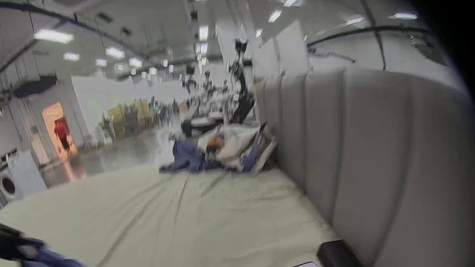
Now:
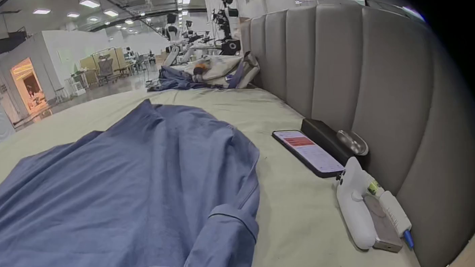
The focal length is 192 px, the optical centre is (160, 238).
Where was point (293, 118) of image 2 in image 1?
[311, 231]
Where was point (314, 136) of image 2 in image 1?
out of view
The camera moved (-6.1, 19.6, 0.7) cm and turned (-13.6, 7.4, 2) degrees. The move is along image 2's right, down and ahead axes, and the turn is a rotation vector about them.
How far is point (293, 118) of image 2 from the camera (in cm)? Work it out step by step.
Same point in image 1: (311, 231)
Lens distortion: too large to triangulate
Estimated depth ≈ 35.0 cm
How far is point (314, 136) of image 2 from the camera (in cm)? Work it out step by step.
Same point in image 1: out of view, so can't triangulate
Estimated depth ≈ 27.1 cm
